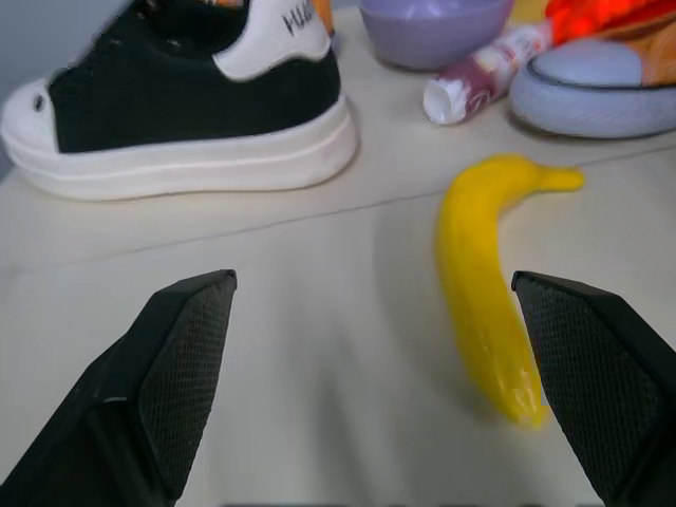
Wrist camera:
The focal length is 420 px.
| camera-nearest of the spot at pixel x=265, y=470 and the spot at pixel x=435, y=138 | the spot at pixel x=265, y=470 |
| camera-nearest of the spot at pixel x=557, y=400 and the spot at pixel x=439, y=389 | the spot at pixel x=557, y=400 |
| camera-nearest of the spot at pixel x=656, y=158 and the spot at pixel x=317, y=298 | the spot at pixel x=317, y=298 |
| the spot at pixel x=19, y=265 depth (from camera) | 259 mm |
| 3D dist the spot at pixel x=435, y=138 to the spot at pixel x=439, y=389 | 191 mm |
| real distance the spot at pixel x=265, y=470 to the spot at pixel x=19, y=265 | 216 mm |
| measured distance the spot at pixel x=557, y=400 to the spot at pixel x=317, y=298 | 135 mm |
